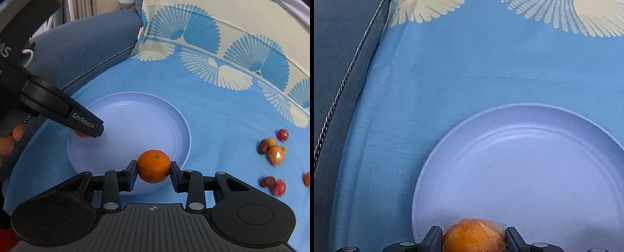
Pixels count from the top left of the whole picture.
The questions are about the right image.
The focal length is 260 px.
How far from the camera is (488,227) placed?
0.432 feet

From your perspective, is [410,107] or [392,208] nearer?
[392,208]

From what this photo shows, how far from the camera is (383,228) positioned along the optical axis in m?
0.188

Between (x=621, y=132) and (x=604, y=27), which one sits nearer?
(x=621, y=132)

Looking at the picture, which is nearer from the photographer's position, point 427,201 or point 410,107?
point 427,201

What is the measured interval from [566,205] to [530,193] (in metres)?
0.034

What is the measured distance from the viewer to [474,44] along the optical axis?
0.339m

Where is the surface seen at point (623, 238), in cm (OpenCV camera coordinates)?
(13.5, 9.2, 18.3)

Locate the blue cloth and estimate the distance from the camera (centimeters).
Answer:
(518, 74), 30.6 centimeters

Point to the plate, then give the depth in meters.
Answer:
[617, 152], 0.216 meters

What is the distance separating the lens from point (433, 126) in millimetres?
254

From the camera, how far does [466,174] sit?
21.7 centimetres

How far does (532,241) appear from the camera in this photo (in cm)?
18.8

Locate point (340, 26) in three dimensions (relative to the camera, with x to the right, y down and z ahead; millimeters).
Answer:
(-135, -111, 244)

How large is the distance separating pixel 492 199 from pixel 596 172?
101mm

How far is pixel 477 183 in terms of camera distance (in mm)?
214

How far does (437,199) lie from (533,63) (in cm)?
21.0

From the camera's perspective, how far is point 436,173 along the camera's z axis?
0.683 feet

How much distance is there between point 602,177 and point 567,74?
144mm
